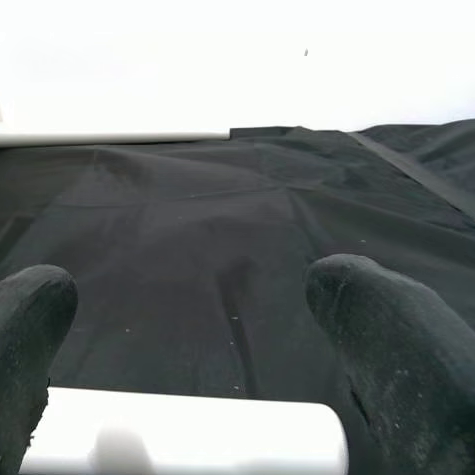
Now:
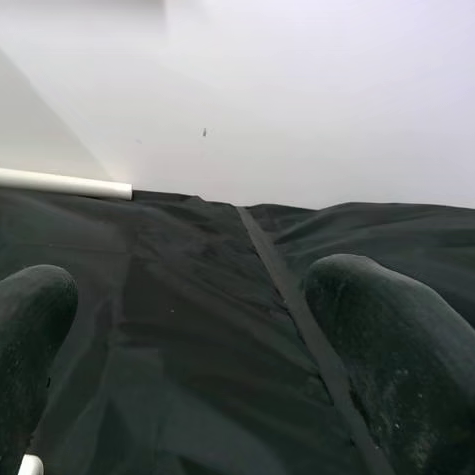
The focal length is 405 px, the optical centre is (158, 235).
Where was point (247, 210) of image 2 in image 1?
[362, 134]
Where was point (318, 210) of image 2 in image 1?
[444, 124]
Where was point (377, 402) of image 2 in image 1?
on the gripper
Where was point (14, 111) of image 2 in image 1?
[95, 60]
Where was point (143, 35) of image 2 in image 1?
out of view
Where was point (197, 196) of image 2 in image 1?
[300, 126]
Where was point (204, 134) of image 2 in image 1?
[305, 55]
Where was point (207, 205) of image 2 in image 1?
[317, 134]
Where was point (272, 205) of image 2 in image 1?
[386, 125]
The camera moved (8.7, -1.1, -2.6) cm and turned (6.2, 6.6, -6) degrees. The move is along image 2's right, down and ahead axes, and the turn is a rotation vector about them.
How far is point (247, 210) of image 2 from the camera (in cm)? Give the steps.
In image 1: (362, 134)
Lens distortion: small
Without the rotation = (362, 134) rotated by (-6.2, -6.6, 6) degrees = (310, 201)
Disparity in x = 310 - 247 = 63 px
Pixels from centre = 310 - 158 = 152 px
Depth = (focal length * move right - pixels from centre * move ahead) / disparity = (405 * 8.7 - 152 * (-2.6)) / 63 = (3523.5 - (-395.2)) / 63 = 3918.7 / 63 = 62.2 cm
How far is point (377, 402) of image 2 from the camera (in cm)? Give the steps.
In image 1: it moves with the camera, so can't triangulate
Estimated depth ~ 7.4 cm
